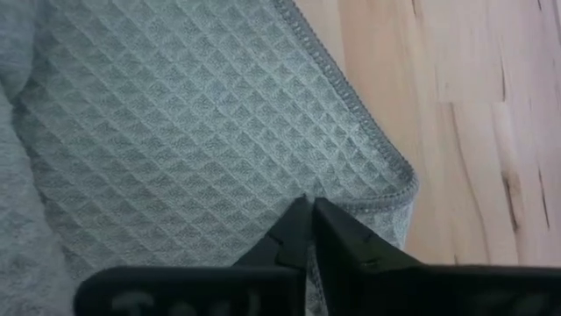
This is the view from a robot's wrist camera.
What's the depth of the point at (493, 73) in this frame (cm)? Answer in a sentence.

From the viewpoint of this photo, the point at (493, 73) is 13.6 cm away.

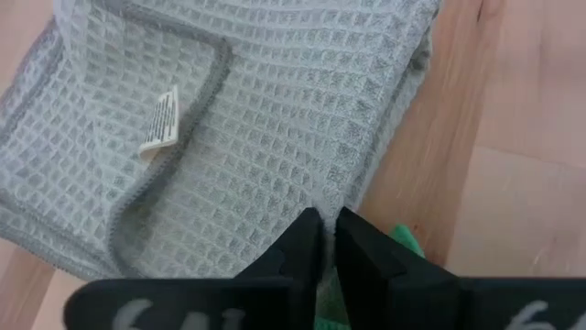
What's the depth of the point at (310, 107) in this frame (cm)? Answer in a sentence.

From the viewpoint of this photo, the point at (310, 107) is 11.7 cm away.

